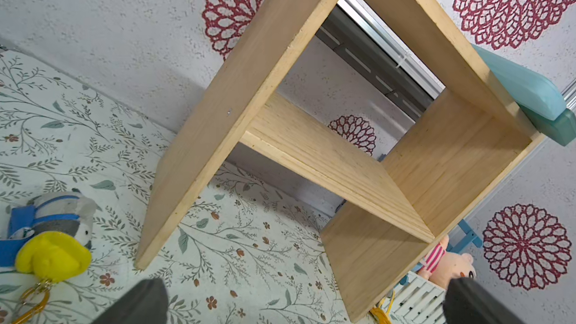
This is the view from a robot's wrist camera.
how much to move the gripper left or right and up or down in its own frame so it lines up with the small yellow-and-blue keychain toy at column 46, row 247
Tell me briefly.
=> The gripper should go 24.7 centimetres left and 13.7 centimetres down.
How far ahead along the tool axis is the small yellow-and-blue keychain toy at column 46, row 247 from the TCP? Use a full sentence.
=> In the pointing direction, the distance still to close between the jaws and the small yellow-and-blue keychain toy at column 46, row 247 is 14.0 centimetres.
